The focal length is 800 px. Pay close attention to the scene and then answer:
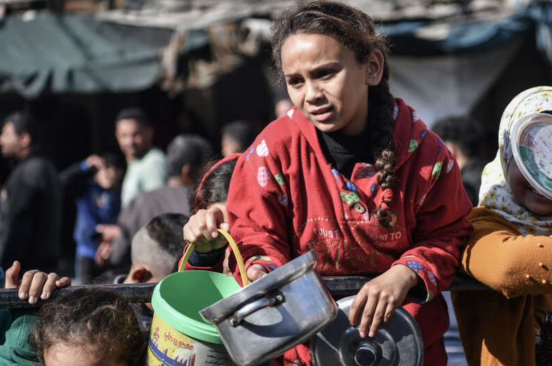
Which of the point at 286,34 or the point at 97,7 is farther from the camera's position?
the point at 97,7

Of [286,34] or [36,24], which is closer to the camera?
[286,34]

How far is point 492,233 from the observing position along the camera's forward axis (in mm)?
2188

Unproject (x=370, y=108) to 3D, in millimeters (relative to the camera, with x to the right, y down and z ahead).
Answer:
(278, -218, 2339)

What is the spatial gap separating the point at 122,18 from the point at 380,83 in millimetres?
8121

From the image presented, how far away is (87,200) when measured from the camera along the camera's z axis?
277 inches

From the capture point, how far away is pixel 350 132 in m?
2.29

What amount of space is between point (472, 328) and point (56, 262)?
4759 mm

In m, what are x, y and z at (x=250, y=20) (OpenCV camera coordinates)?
(-0.29, -1.80, 8.84)

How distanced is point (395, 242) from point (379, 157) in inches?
9.5

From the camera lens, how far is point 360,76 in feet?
7.36

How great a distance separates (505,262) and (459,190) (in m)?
0.30

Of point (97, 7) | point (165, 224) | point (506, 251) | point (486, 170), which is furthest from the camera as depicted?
point (97, 7)

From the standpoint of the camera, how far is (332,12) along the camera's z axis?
2.22 metres

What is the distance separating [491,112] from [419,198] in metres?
8.29

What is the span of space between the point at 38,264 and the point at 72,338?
14.6 ft

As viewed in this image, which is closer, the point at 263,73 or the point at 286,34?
the point at 286,34

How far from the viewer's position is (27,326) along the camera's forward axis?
210 centimetres

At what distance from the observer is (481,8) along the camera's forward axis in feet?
31.2

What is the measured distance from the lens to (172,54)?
8.78 meters

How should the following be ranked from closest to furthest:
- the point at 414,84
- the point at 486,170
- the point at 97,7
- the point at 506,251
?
the point at 506,251
the point at 486,170
the point at 414,84
the point at 97,7

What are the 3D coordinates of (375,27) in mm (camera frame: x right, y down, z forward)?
(296, -462, 2357)

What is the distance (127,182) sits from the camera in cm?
690
